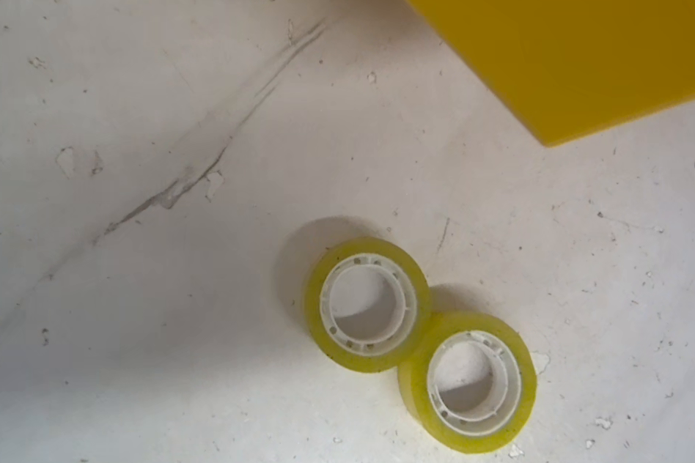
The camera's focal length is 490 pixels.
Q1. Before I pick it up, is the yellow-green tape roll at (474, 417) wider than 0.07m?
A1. No.

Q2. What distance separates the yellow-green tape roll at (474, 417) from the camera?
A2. 18.7cm.

